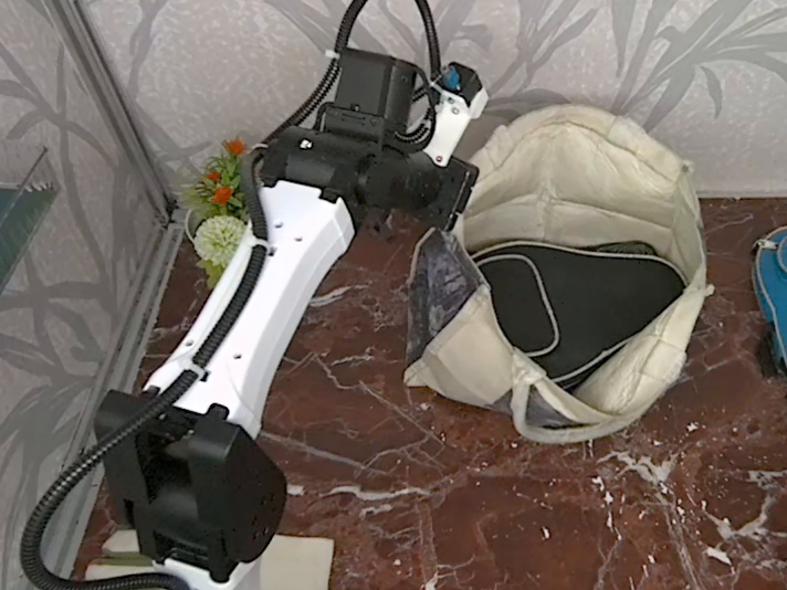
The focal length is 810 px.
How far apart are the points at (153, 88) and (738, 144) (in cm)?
83.7
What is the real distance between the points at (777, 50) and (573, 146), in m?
0.348
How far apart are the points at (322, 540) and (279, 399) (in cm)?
20.4
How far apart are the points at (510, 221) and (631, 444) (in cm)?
31.4
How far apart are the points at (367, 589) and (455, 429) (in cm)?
20.9
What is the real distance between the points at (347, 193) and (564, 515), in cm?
50.0
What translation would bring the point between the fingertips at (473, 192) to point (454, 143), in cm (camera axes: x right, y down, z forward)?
-1.2, -3.7, -9.9
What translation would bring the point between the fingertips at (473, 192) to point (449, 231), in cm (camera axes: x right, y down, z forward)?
-1.7, 4.6, -10.1
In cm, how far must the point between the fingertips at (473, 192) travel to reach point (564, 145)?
15.2
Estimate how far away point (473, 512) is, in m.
0.927
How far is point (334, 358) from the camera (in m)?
1.055
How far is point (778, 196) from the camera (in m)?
1.256
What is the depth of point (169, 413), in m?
0.502
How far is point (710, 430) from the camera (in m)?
0.989
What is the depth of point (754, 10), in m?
1.043
